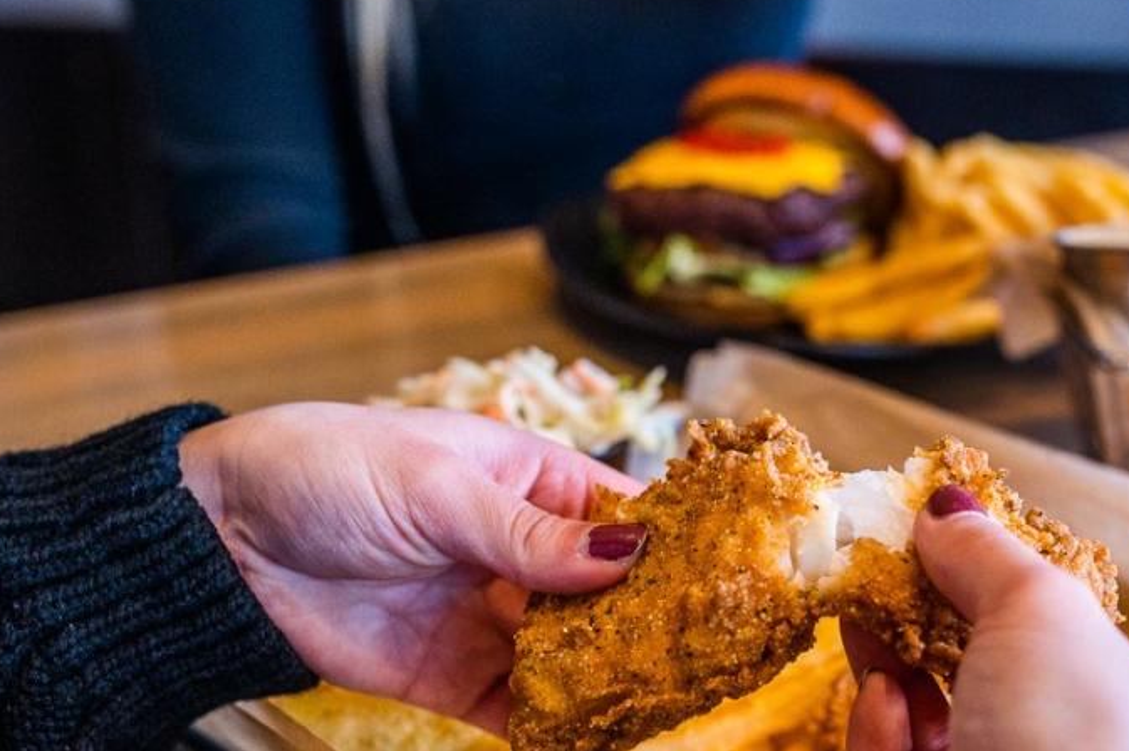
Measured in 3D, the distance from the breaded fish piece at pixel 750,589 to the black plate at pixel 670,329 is 348 mm.
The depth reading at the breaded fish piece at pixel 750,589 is 504 mm.
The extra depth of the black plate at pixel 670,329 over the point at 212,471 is 290 mm.
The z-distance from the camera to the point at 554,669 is 521 mm.
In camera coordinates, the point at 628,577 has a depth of 527 mm.
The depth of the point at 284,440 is 544 mm.
